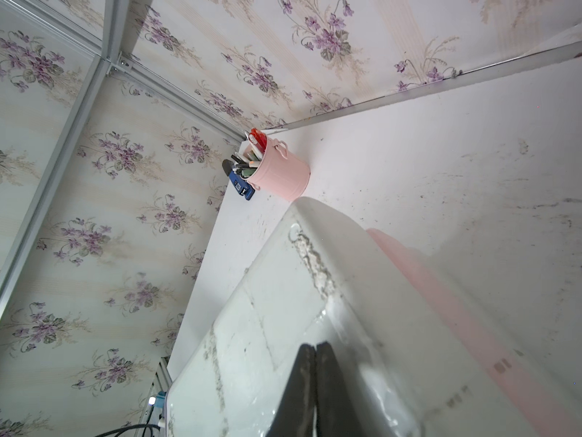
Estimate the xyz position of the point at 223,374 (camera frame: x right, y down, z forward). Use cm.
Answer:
(-3.9, 8.5, 14.8)

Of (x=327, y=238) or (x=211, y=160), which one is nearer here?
(x=327, y=238)

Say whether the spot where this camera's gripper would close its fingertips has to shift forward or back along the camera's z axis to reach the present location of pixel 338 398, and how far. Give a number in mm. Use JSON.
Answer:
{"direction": "back", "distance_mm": 29}

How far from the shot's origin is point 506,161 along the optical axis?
0.846 feet

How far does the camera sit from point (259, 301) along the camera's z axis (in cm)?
13.9

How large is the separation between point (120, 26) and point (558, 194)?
74.6cm

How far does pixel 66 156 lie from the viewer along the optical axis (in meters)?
0.62

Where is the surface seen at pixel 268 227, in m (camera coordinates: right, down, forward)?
(-0.050, 0.019, 0.578)

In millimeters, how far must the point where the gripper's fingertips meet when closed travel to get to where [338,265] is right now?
36

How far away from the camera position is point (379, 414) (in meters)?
0.07

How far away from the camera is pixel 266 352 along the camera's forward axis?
123 millimetres

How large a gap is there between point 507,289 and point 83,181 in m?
0.88

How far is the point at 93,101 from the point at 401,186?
74.2cm

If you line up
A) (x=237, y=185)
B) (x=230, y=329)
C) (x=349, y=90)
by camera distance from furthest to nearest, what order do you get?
(x=237, y=185)
(x=349, y=90)
(x=230, y=329)

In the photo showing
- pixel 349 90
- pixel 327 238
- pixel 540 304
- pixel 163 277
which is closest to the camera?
pixel 327 238

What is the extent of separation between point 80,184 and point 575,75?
0.94m

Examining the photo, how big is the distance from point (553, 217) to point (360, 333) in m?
0.27

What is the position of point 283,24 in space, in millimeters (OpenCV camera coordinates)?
(-11, -296, 401)

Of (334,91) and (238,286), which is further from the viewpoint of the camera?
(334,91)

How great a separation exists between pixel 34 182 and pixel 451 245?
0.86m

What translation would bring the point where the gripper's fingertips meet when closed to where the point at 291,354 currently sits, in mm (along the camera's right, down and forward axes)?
(-8, 6, 14)

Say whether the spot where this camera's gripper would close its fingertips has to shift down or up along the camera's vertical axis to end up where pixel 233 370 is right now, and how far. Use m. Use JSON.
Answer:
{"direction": "down", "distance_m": 0.030}

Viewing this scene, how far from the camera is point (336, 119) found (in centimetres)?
50.3

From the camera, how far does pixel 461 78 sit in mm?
335

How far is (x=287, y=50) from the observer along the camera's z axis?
44.9 centimetres

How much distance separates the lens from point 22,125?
0.60 metres

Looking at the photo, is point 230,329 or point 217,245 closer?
point 230,329
